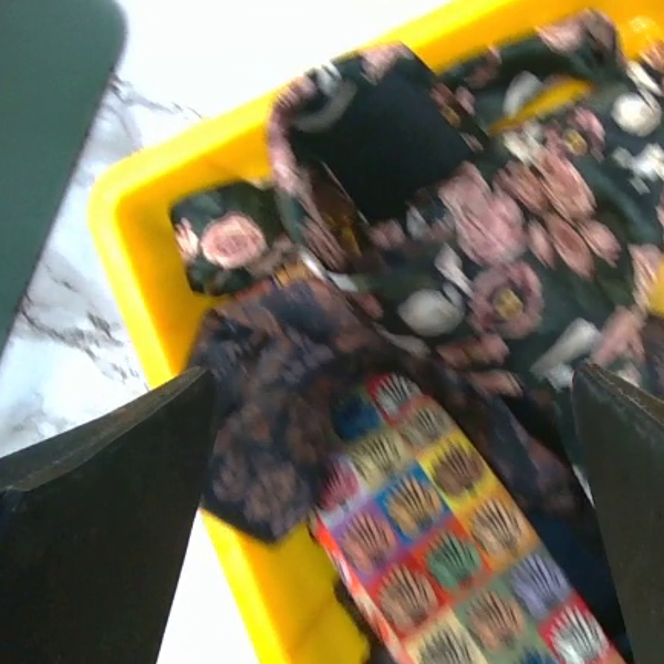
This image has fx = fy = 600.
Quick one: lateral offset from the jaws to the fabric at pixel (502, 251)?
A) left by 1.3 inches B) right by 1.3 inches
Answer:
B) right by 1.3 inches
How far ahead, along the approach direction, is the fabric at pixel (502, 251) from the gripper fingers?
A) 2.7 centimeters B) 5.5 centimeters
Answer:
B) 5.5 centimeters
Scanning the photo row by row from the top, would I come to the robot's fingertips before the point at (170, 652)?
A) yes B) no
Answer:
A) yes
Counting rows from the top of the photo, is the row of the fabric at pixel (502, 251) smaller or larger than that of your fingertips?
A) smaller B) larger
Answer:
A) smaller
